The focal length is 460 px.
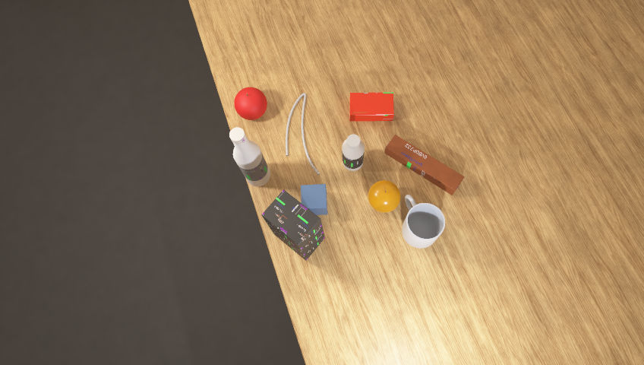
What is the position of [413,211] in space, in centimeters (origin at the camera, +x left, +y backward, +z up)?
(-20.4, -101.7, -6.4)

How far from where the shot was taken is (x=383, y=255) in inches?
40.84

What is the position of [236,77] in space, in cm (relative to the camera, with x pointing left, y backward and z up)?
(22.9, -121.9, 28.1)

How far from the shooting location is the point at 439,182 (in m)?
1.059

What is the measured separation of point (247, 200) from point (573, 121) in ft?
3.855

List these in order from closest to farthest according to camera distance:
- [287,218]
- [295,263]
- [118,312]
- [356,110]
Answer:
[287,218]
[295,263]
[356,110]
[118,312]

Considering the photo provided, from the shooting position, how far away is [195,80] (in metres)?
2.022

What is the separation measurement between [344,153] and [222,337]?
38.14 inches

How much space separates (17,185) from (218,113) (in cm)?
88.2

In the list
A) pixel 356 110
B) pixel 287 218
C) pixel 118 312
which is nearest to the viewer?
pixel 287 218

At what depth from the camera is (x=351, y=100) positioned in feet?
3.733

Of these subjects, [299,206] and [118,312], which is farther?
[118,312]

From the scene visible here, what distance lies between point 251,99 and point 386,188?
391 millimetres

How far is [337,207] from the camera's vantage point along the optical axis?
42.60 inches

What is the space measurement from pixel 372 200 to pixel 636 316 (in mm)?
607

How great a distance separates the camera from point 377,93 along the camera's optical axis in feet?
3.743

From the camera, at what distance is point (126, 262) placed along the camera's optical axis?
1.761 metres

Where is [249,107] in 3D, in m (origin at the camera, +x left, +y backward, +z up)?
(0.177, -1.109, 0.182)

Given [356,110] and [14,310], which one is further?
[14,310]

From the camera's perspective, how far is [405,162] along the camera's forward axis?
1.088m

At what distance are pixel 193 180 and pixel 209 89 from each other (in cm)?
42.7

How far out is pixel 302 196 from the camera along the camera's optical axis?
1035 millimetres
